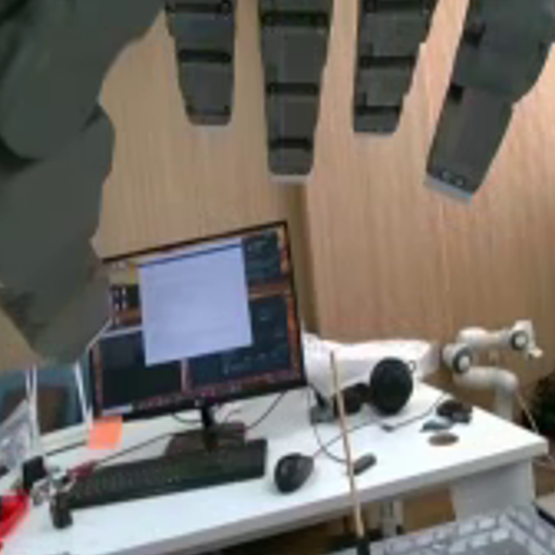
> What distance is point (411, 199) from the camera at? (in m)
2.884 meters
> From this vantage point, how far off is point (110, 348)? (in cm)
113.5 centimeters
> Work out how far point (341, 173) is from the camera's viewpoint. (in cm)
281.6 centimeters
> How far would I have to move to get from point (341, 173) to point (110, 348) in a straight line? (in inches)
77.5 inches
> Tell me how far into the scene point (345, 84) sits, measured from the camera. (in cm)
285.3 centimeters
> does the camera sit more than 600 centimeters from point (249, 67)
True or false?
false
